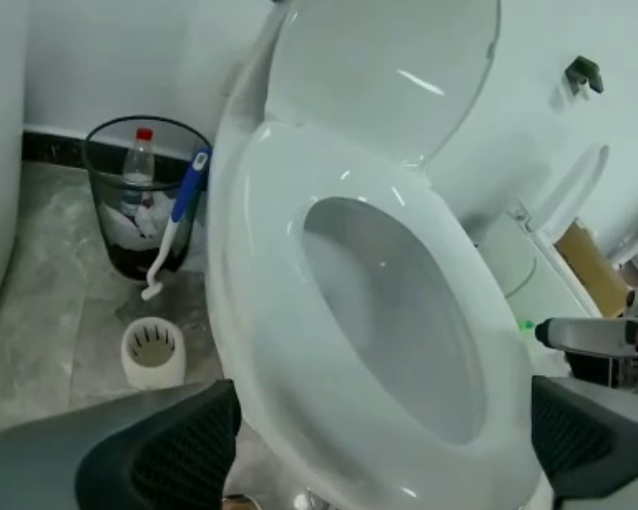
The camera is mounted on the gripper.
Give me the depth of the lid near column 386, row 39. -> 28.9 cm.
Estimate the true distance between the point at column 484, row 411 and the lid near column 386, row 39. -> 48.9 cm.
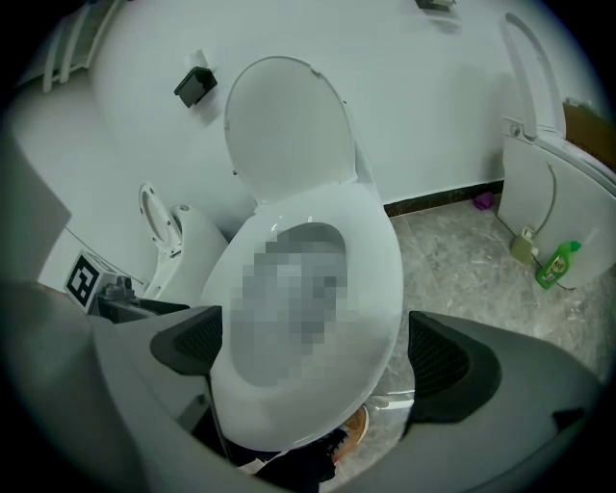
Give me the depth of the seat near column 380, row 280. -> 14.1 cm.
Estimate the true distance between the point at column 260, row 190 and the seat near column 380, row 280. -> 40.9 cm.
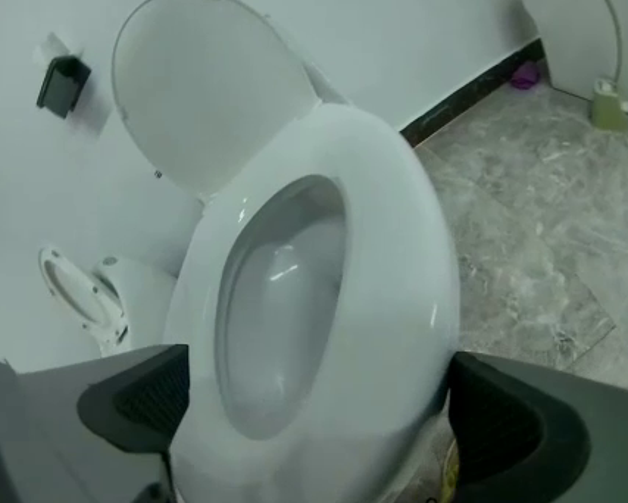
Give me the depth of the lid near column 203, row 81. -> 31.5 cm.
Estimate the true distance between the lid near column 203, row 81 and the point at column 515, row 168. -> 75.6 cm.
